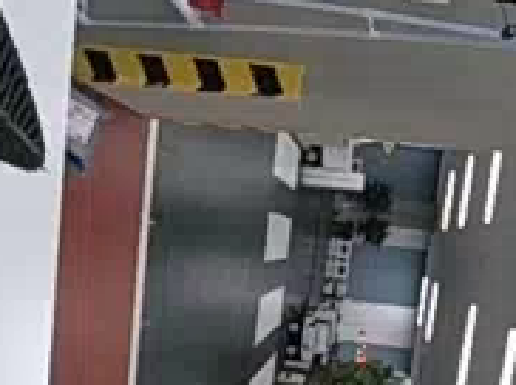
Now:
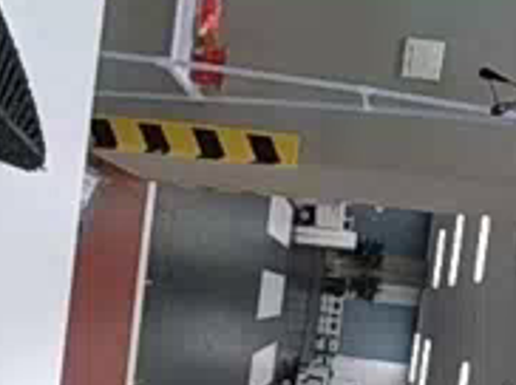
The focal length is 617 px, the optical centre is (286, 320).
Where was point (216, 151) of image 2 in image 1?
[218, 83]
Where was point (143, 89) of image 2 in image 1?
[143, 17]
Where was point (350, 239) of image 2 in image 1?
[358, 180]
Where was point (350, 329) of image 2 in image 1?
[358, 273]
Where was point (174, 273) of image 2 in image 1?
[177, 212]
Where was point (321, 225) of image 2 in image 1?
[328, 166]
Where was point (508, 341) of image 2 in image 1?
out of view
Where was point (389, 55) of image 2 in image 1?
out of view
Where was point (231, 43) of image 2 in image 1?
out of view
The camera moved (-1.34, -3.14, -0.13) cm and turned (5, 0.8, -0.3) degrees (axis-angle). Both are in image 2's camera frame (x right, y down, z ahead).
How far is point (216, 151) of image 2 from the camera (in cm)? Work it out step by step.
In image 1: (218, 83)
Lens distortion: small
With the camera's turn undone = (218, 83) rotated by (-5, -0.8, 0.3) degrees = (212, 142)
Shift in y = 142 − 151 = -9 px, too small to triangulate
Depth ≈ 206.1 cm
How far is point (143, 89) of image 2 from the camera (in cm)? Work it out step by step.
In image 1: (143, 17)
Lens distortion: small
With the camera's turn undone = (143, 17) rotated by (-5, -0.8, 0.3) degrees = (141, 80)
Shift in y = 80 − 89 = -9 px, too small to triangulate
Depth ≈ 201.1 cm
